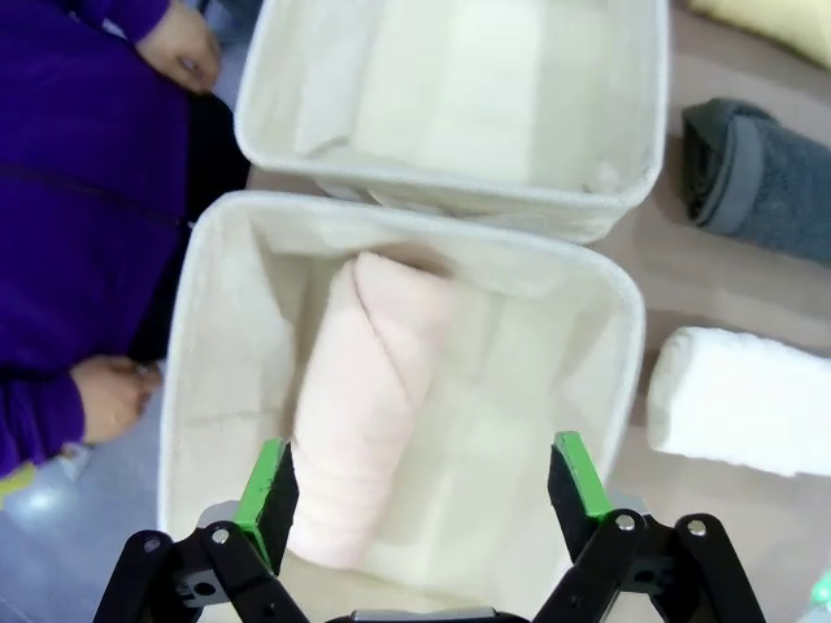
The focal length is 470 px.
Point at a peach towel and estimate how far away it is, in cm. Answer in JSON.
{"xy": [370, 404], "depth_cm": 26.8}
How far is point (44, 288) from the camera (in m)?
0.330
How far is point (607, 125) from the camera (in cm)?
29.4
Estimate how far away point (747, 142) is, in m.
0.220
